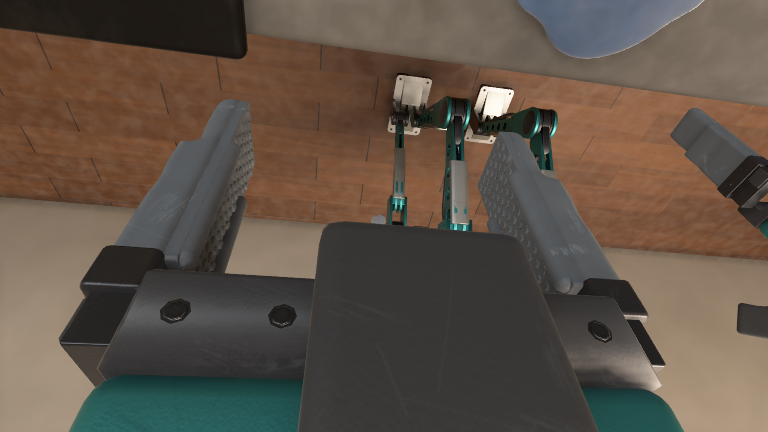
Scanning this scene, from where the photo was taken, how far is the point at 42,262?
4.399 ft

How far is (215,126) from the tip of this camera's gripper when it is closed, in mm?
60

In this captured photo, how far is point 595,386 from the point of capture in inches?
2.68

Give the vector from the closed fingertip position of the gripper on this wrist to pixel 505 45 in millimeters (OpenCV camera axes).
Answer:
(153, -182, 319)

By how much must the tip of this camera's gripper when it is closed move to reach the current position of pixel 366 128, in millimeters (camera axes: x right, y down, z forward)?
(-58, -282, 1208)

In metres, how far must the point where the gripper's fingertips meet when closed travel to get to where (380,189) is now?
1.405

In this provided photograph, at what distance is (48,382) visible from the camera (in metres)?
1.075

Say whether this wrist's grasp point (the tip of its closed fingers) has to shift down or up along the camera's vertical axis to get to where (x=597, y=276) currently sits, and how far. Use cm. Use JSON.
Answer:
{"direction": "down", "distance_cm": 4.3}

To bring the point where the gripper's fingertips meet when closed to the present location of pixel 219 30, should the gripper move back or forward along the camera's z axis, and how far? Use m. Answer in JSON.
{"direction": "forward", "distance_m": 0.270}

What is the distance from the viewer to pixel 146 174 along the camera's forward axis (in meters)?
1.469

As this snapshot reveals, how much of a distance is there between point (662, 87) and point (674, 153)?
1217 millimetres

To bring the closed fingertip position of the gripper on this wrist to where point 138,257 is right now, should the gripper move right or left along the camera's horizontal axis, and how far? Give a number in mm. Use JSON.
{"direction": "left", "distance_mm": 48}

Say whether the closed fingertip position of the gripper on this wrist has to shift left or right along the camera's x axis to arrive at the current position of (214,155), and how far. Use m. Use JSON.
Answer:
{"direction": "left", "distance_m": 0.046}

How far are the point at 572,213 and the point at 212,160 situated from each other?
0.109 meters

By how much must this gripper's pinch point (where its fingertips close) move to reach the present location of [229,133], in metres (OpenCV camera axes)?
(-0.046, 0.001, -0.032)

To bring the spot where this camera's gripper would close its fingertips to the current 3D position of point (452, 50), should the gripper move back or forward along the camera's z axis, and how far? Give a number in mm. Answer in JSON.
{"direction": "forward", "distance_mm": 321}

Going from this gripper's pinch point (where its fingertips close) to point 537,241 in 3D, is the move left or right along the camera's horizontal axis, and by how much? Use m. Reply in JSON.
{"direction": "right", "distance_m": 0.048}

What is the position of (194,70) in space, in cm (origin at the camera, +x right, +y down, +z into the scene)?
(-59.1, -45.4, 120.3)

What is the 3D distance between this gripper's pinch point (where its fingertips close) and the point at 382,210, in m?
1.482

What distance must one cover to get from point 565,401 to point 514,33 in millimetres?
506
